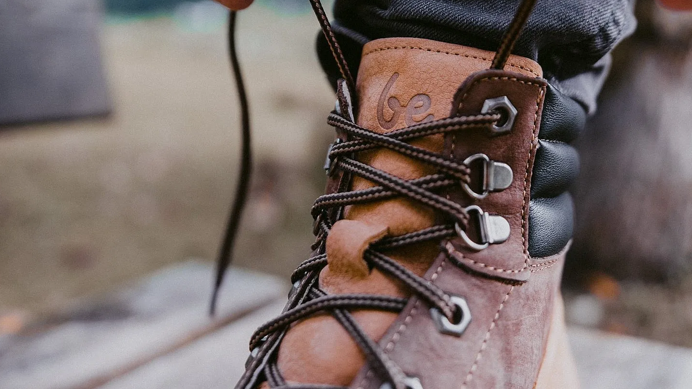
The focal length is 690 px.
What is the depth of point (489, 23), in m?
0.30
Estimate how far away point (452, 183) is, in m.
0.29
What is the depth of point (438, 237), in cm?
28.7
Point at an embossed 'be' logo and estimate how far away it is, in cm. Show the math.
Position in the image: (401, 110)
Endpoints: (378, 105), (434, 117)
Apparent size = √((434 - 378)² + (117 - 105)²) = 57 px
Physical size ≈ 2.5 cm
Distance from the camera = focal length × physical size / apparent size = 690 × 2.5 / 57 = 30.3 cm
